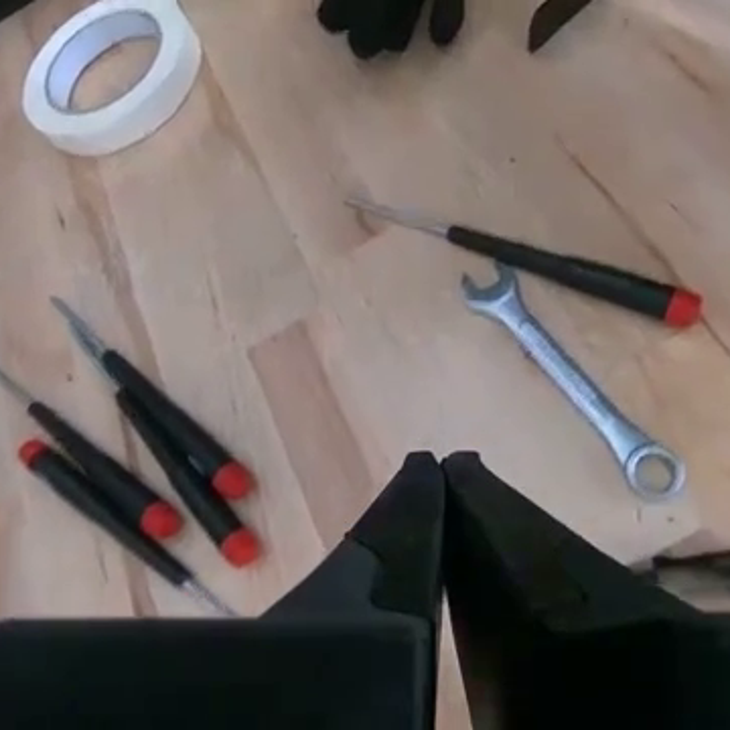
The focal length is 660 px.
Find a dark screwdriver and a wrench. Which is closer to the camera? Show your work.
Dark screwdriver: pixel (658, 301), depth ≈ 25.4 cm
Wrench: pixel (495, 303), depth ≈ 28.3 cm
Depths: 25.4 < 28.3
Closer to the camera: dark screwdriver
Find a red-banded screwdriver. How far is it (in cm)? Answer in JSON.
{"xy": [142, 507], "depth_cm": 28.1}
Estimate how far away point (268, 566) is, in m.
0.269
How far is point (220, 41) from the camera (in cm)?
40.3
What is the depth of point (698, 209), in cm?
27.6
